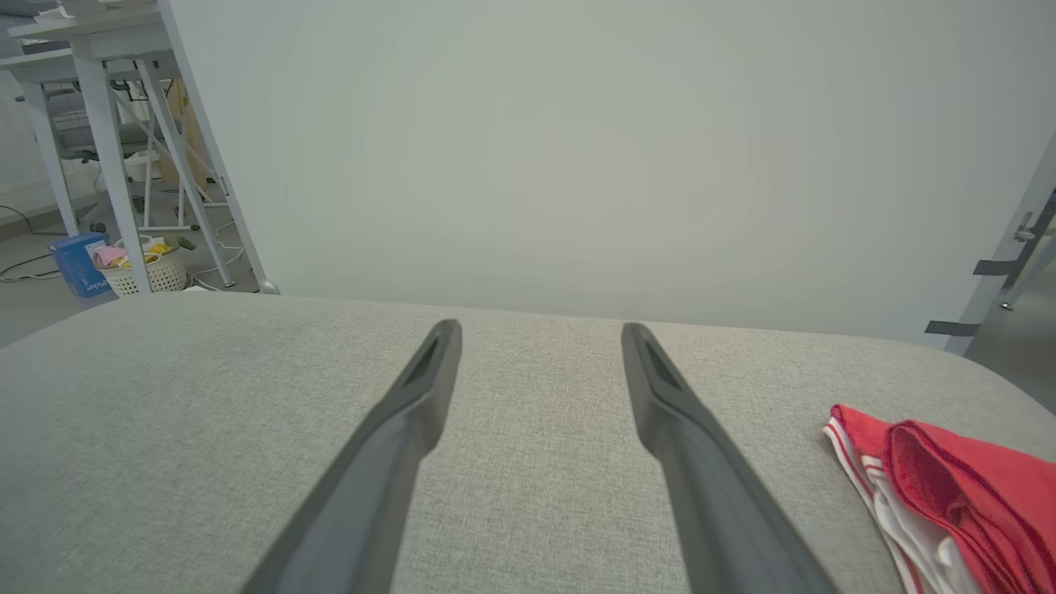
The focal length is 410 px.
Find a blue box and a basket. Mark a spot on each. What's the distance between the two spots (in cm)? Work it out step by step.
Blue box: pixel (71, 250), depth ≈ 138.1 cm
Basket: pixel (167, 271), depth ≈ 134.4 cm
Difference in the image plane ≈ 42.2 cm
Depth difference = 138.1 - 134.4 = 3.7 cm
Distance = √(difference in the image plane² + depth difference²) = √(42.2² + 3.7²) = 42.4 cm
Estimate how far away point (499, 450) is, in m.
0.272
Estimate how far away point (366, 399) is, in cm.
31.9
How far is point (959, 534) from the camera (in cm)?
17.5
